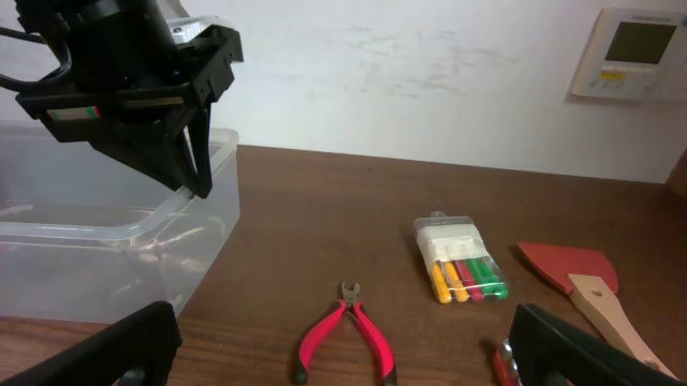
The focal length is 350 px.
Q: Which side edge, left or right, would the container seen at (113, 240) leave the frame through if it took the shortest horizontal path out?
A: Left.
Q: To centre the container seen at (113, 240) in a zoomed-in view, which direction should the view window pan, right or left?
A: Left.
